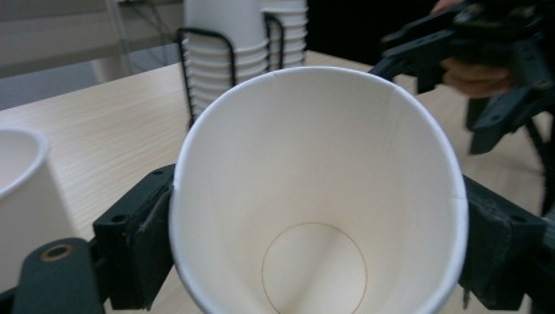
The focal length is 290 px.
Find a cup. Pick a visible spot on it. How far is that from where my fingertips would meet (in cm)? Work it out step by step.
Where the fingertips would meet: pixel (301, 176), depth ≈ 11.4 cm
Cup: pixel (313, 196), depth ≈ 14.0 cm
Ahead = object depth - fingertip depth = 14.0 - 11.4 = 2.6 cm
Right of the fingertips ≈ 0.8 cm
Down from the fingertips ≈ 1.2 cm
Distance = sqrt(ahead^2 + right^2 + down^2) = sqrt(2.6^2 + 0.8^2 + 1.2^2) = 3.0 cm
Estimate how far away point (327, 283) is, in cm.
14.6
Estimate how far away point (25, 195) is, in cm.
14.9
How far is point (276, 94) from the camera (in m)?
0.10
